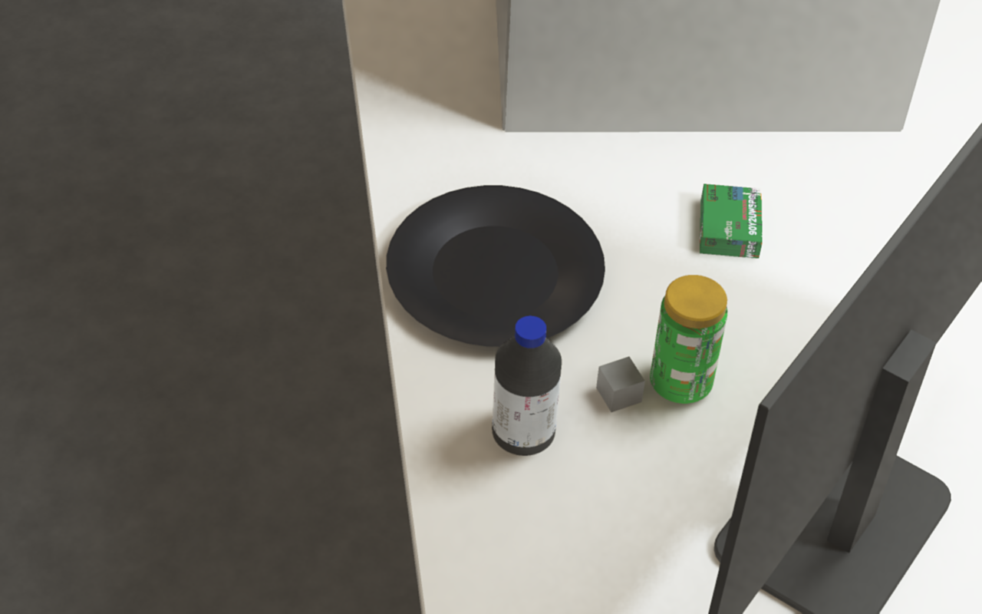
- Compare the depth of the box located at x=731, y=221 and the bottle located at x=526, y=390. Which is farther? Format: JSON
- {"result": "box"}
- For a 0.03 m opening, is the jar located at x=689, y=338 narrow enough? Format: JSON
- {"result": false}
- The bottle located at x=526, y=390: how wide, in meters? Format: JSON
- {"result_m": 0.06}
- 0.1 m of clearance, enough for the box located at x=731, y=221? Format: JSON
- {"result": true}
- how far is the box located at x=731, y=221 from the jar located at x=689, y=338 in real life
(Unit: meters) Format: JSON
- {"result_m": 0.27}
